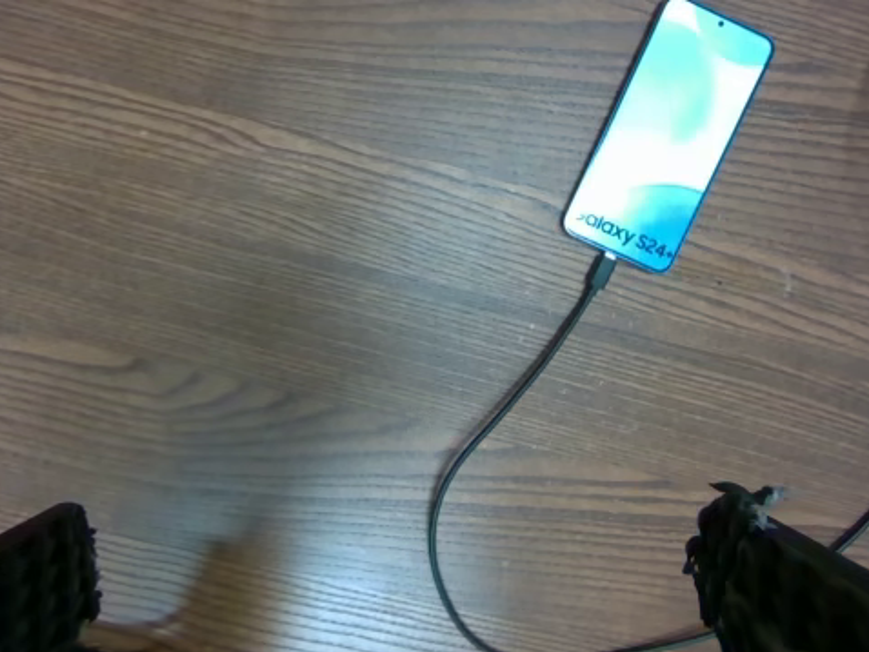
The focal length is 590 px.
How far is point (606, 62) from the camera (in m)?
0.365
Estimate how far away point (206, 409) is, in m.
0.382
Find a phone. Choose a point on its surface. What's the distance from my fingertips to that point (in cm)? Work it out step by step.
Where the fingertips would meet: pixel (371, 537), depth: about 9.5 cm
Phone: pixel (706, 55), depth: about 35.8 cm
Ahead = object depth - fingertip depth = 35.8 - 9.5 = 26.3 cm
Right of the fingertips: about 20.2 cm
Down from the fingertips: about -20.1 cm
Distance = sqrt(ahead^2 + right^2 + down^2) = sqrt(26.3^2 + 20.2^2 + (-20.1)^2) = 38.8 cm
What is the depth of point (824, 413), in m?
0.393
